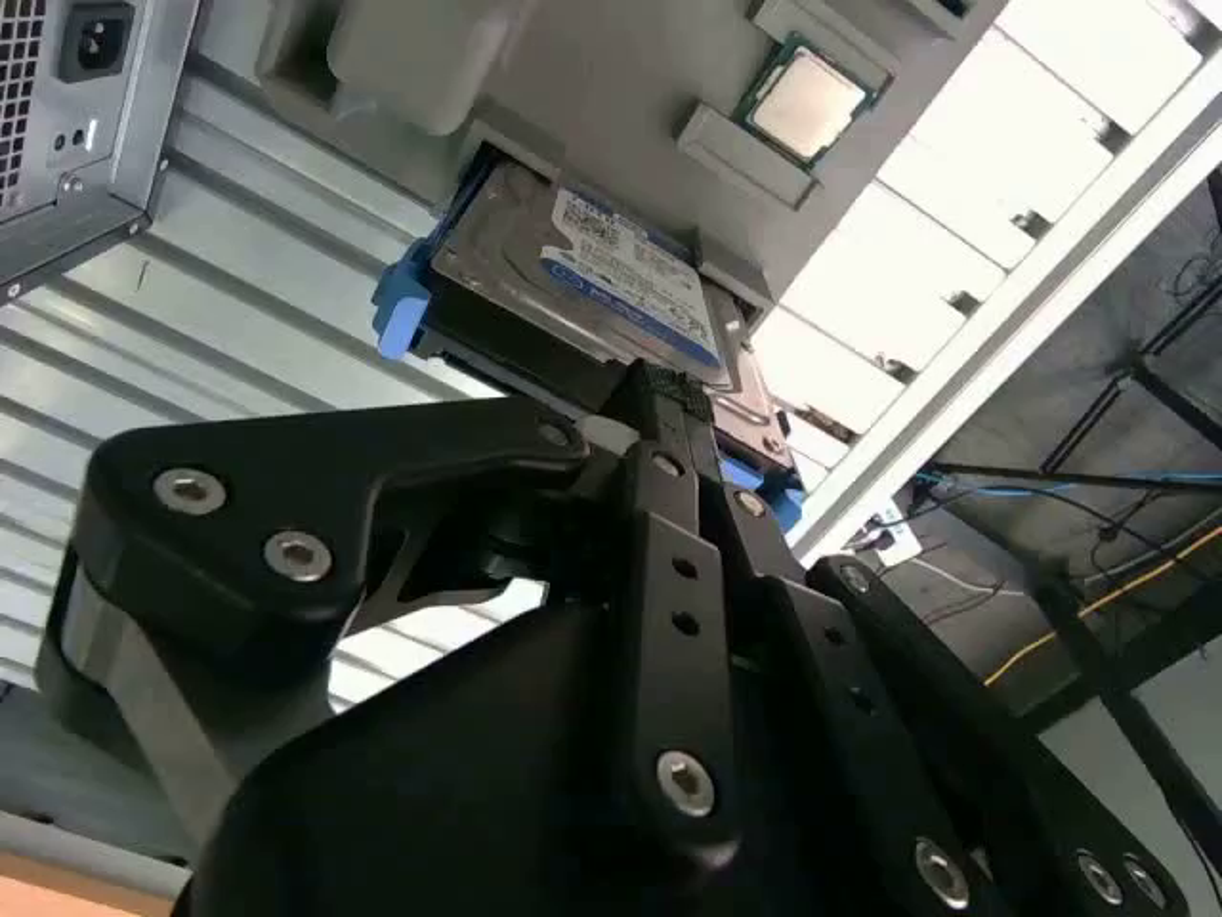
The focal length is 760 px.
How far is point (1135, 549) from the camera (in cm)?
141.5
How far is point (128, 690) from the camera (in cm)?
7.1
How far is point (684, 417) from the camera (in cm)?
14.3
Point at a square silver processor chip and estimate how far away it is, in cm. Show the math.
Location: (808, 104)
Opposite edges: (768, 78), (842, 133)
Size in pixels = √((842 − 768)² + (133 − 78)²) = 92 px
Actual size ≈ 3.4 cm
Depth = focal length × actual size / size in pixels = 760 × 3.4 / 92 = 28.1 cm
